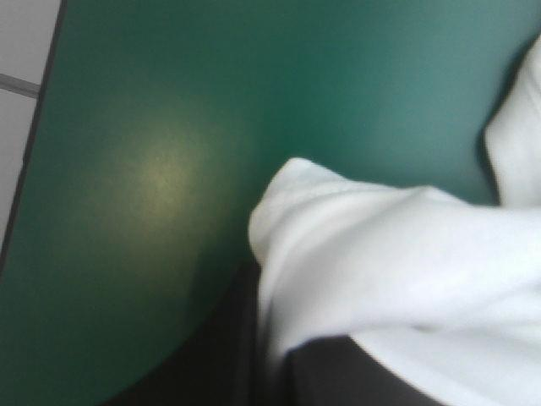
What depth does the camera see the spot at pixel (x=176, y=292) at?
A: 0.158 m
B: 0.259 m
A
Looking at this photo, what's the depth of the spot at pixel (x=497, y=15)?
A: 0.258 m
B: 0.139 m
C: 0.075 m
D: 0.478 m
B
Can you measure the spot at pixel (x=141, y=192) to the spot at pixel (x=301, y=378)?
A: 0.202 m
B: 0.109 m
B
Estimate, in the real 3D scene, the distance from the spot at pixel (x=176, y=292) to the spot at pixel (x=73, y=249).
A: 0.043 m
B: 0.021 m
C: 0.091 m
A
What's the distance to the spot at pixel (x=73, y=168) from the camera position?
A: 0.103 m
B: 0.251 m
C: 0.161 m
C
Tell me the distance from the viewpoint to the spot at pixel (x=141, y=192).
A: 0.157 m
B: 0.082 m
A
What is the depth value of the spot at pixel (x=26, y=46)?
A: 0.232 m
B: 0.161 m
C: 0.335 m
B
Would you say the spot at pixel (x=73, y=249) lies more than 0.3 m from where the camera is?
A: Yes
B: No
B
